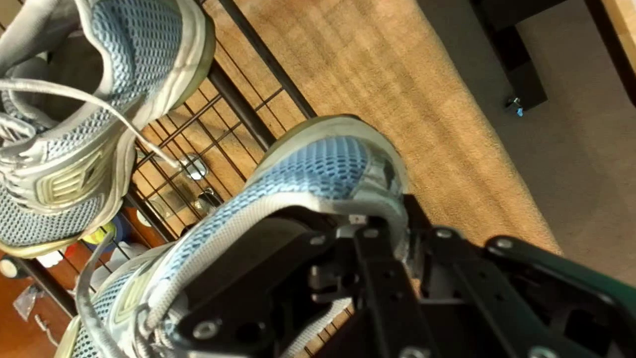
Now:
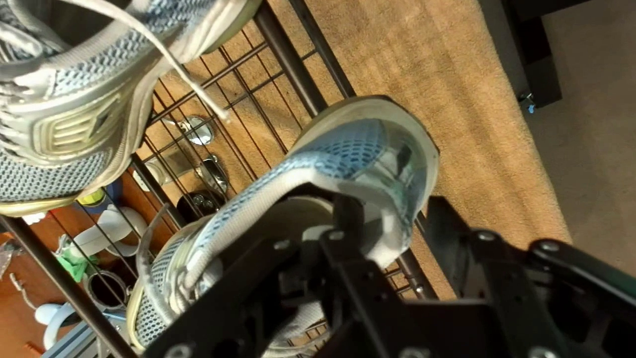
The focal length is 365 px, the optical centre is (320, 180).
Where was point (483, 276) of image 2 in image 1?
on the gripper
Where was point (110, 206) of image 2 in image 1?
[121, 243]
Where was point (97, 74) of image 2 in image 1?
[79, 140]
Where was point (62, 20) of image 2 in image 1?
[53, 103]
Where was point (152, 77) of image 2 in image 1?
[129, 134]
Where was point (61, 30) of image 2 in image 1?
[52, 110]
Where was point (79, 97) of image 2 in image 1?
[68, 158]
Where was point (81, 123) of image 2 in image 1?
[73, 177]
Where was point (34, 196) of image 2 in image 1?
[43, 239]
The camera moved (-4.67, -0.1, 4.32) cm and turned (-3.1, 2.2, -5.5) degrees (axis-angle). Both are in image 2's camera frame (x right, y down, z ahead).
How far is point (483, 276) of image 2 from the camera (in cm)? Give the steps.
Same point in image 1: it moves with the camera, so can't triangulate
Estimated depth ≈ 9.7 cm
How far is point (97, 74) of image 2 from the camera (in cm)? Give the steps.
Same point in image 1: (79, 140)
Lens distortion: small
Without the rotation = (79, 140) rotated by (3.1, -2.2, 5.5) degrees = (62, 94)
Disparity in x = 62 - 97 = -35 px
Pixels from centre = 62 - 320 = -258 px
Depth = (focal length · move right - pixels from centre · move ahead) / disparity = (365 · (-4.67) - (-258) · 4.32) / (-35) = (-1704.55 - (-1114.56)) / (-35) = -589.99 / (-35) = 16.9 cm
